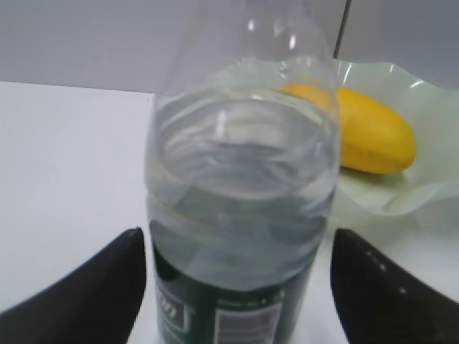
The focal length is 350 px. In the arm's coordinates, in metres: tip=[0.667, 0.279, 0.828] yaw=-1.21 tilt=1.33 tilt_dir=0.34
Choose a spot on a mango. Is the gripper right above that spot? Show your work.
Mango: pixel (373, 137)
Spot straight below the gripper: below the image
Error right in the image ≈ 0.100 m
Error up in the image ≈ 0.138 m
Image right, in the arm's axes = (cos(yaw), sin(yaw)) = (cos(-1.21), sin(-1.21)) = (0.353, -0.936)
Image up, in the arm's axes = (-sin(yaw), cos(yaw)) = (0.936, 0.353)
Move = error right * image right + error up * image up = 0.100 * (0.353, -0.936) + 0.138 * (0.936, 0.353) = (0.164, -0.045) m
New position = tip + move = (0.667, 0.279) + (0.164, -0.045) = (0.831, 0.234) m
Length of the move = sqrt(0.164^2 + (-0.045)^2) = 0.170 m
Lined up (within 0.02 m)? 0.170 >= 0.02, so no
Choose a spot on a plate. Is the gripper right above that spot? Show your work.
Plate: pixel (430, 94)
Spot straight below the gripper: below the image
Error right in the image ≈ 0.167 m
Error up in the image ≈ 0.201 m
Image right, in the arm's axes = (cos(yaw), sin(yaw)) = (cos(-1.21), sin(-1.21)) = (0.353, -0.936)
Image up, in the arm's axes = (-sin(yaw), cos(yaw)) = (0.936, 0.353)
Move = error right * image right + error up * image up = 0.167 * (0.353, -0.936) + 0.201 * (0.936, 0.353) = (0.247, -0.085) m
New position = tip + move = (0.667, 0.279) + (0.247, -0.085) = (0.914, 0.194) m
Length of the move = sqrt(0.247^2 + (-0.085)^2) = 0.261 m
Lined up (within 0.02 m)? 0.261 >= 0.02, so no
